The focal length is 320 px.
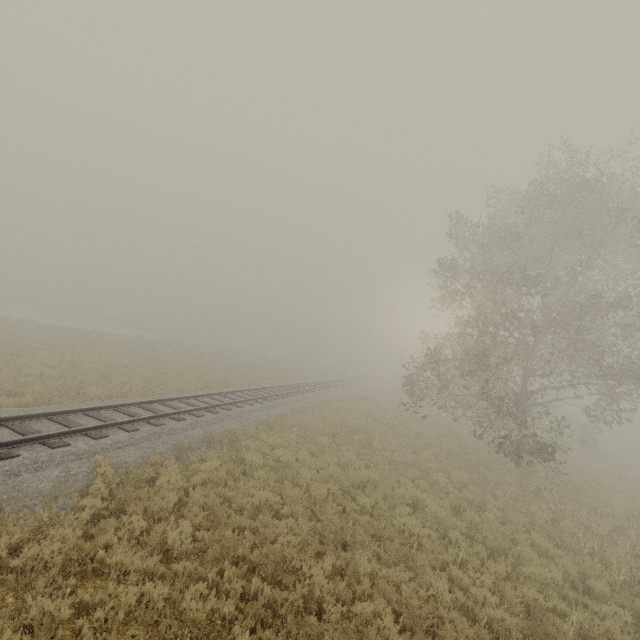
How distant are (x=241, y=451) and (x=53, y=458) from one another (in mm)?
4997

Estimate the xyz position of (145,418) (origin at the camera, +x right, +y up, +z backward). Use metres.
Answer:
(-5.97, -3.37, -10.95)

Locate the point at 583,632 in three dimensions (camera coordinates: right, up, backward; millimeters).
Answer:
(5311, -6298, -6449)

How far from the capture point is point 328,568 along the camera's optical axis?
20.1 ft

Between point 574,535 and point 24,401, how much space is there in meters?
19.0

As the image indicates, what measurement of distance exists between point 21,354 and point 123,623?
63.4ft

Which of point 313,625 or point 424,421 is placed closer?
point 313,625

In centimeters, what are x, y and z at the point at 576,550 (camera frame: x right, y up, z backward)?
(763, -686, -952)

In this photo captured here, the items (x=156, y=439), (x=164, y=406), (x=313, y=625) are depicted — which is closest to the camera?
(x=313, y=625)

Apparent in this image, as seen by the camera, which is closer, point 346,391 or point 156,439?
point 156,439

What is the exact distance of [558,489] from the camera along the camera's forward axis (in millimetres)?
15055

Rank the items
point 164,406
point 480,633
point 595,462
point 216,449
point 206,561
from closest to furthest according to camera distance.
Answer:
point 480,633
point 206,561
point 216,449
point 164,406
point 595,462

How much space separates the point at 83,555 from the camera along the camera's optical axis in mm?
5031

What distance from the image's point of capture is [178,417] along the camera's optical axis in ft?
39.9

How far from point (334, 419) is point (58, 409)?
40.6 feet

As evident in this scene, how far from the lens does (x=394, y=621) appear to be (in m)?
5.85

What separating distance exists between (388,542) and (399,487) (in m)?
4.04

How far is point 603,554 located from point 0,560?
46.4ft

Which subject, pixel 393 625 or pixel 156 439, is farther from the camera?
pixel 156 439

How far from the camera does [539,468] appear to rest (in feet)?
58.2

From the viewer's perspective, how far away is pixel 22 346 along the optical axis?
18859 mm
